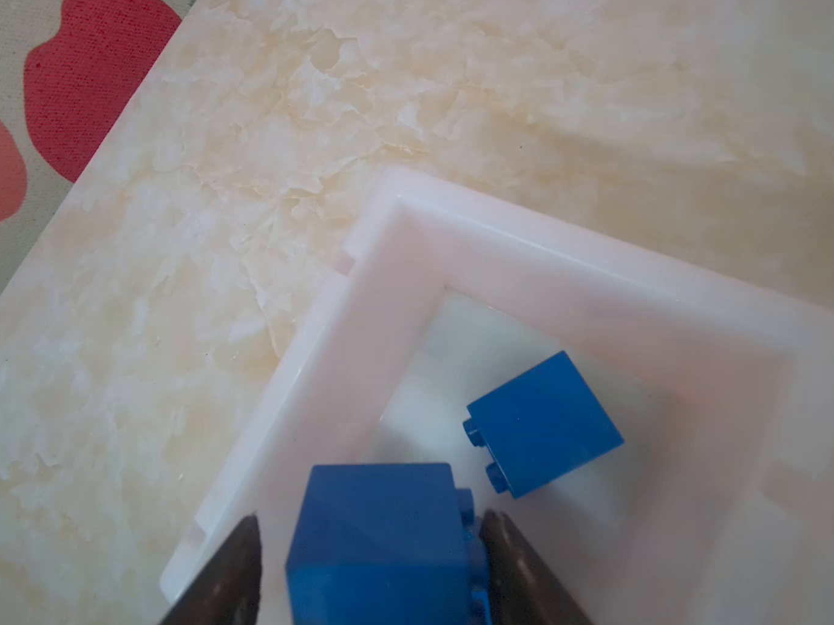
Q: Is the bins at (413, 221) at a distance of at most 0.06 m from the gripper's fingertips, in a straight line?
A: no
Q: Which is true of the blue brick at (382, 581) compared with the bins at (413, 221): it is farther from the camera, or it is closer to the camera?
A: closer
